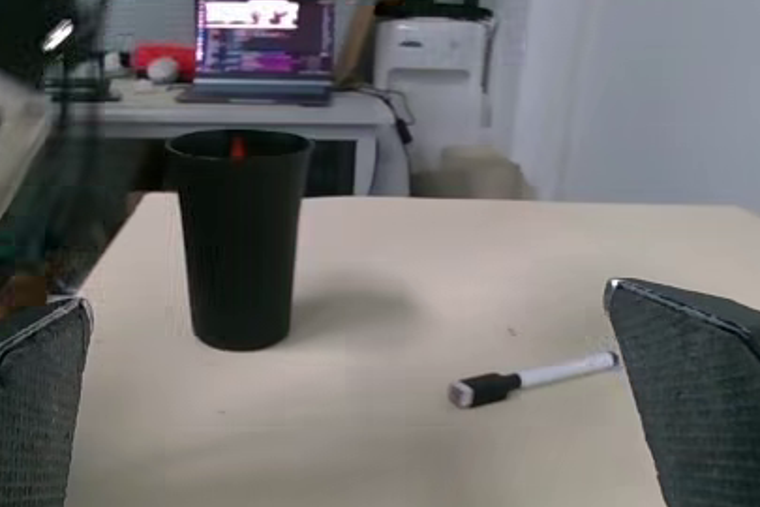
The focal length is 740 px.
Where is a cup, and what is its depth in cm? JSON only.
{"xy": [244, 293], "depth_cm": 40.8}
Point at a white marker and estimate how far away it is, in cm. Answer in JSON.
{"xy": [496, 387], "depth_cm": 36.6}
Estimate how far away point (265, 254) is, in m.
0.402
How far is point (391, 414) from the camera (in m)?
0.361
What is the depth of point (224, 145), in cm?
45.3
